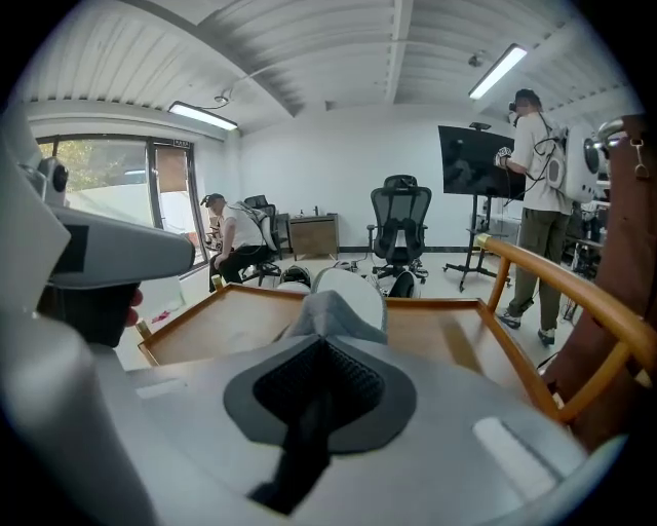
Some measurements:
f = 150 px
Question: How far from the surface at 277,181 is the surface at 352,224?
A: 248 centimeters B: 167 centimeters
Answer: B

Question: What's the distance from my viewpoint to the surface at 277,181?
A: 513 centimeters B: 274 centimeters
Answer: B

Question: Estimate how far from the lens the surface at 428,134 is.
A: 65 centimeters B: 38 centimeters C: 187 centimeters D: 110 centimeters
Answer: C

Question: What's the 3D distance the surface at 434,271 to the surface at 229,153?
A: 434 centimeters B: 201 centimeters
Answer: A

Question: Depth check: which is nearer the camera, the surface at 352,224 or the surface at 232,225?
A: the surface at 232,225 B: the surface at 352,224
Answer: A

